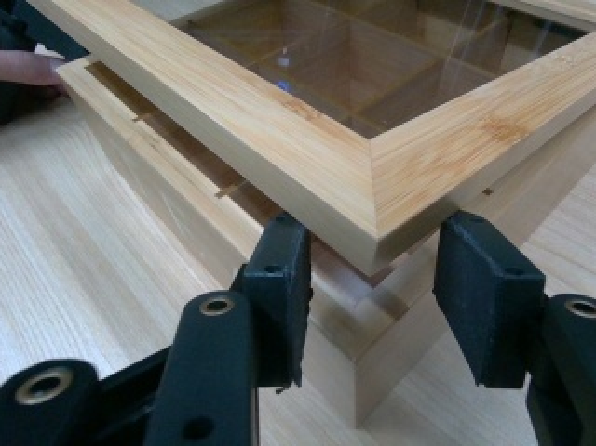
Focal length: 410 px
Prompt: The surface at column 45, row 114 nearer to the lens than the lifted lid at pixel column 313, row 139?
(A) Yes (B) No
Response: (B) No

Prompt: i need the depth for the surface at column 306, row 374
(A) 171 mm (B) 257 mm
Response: (A) 171 mm

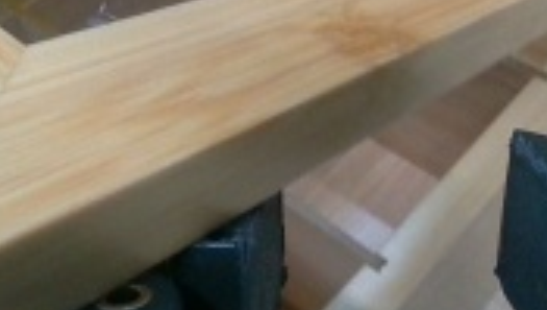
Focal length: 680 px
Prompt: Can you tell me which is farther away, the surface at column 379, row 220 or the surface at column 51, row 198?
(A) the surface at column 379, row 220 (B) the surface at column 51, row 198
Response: (A) the surface at column 379, row 220

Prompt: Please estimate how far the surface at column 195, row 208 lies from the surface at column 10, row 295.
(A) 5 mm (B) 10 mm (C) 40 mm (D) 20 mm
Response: (D) 20 mm

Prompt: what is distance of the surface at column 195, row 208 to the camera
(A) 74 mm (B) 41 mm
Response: (A) 74 mm

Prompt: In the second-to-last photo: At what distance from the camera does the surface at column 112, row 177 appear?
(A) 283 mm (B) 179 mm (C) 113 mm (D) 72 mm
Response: (A) 283 mm

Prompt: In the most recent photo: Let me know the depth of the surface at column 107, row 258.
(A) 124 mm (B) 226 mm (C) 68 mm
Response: (C) 68 mm

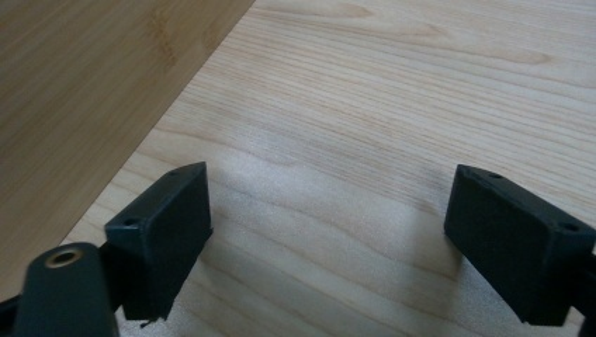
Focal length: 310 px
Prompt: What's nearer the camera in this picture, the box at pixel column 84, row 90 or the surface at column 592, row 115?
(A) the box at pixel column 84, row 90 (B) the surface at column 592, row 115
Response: (A) the box at pixel column 84, row 90

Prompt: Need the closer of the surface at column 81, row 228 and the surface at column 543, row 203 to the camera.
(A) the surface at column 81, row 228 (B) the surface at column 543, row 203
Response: (B) the surface at column 543, row 203

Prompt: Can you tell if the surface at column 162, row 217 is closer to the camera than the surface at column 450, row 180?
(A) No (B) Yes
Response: (B) Yes

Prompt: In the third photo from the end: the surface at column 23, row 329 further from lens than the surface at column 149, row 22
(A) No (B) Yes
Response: (B) Yes

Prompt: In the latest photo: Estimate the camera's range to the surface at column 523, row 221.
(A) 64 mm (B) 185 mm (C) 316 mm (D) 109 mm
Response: (A) 64 mm

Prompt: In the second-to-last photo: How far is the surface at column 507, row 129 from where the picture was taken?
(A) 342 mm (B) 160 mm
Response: (B) 160 mm

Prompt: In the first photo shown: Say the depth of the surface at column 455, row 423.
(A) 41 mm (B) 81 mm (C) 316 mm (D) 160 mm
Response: (D) 160 mm

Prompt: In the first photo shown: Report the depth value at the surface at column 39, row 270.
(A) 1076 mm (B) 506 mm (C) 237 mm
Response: (C) 237 mm

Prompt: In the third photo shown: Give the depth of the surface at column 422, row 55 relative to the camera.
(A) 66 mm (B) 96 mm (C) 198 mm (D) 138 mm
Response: (D) 138 mm

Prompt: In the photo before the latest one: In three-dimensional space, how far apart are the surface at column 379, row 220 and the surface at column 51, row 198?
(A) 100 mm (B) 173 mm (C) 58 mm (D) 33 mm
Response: (B) 173 mm

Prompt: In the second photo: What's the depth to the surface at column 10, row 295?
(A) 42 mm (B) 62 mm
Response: (B) 62 mm

